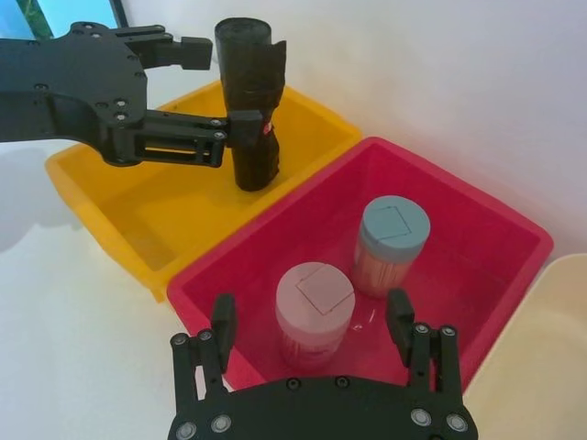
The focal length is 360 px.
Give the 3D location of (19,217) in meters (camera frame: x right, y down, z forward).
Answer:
(-0.284, -0.002, 0.367)

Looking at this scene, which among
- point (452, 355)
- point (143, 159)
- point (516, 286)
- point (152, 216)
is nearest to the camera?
point (452, 355)

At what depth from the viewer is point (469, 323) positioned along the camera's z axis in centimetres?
30.6

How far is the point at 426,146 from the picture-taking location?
0.39 m

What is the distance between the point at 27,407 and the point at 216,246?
190 mm

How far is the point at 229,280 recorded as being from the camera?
0.29m

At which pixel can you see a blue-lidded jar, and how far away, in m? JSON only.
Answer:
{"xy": [392, 230], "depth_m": 0.263}

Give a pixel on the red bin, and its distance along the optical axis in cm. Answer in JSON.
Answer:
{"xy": [515, 247], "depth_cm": 30.2}

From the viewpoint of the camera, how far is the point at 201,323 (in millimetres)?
230

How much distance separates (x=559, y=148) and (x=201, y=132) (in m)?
0.30

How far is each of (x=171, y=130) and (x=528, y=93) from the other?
29.0 centimetres

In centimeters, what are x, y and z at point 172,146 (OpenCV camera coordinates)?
(-5.8, -3.5, 17.1)

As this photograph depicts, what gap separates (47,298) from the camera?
31.8 cm

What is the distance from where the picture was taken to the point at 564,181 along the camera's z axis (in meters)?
0.31

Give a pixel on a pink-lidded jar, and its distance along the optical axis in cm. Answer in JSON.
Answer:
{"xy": [315, 296], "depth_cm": 22.8}

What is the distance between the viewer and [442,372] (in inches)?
5.02

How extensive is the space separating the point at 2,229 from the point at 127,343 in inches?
7.58

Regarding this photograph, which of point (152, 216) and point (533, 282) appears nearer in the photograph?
point (533, 282)

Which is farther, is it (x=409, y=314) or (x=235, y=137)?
(x=235, y=137)

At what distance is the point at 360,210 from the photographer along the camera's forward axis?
37.6 centimetres

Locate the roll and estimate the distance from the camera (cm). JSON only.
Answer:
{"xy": [247, 64], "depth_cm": 27.2}
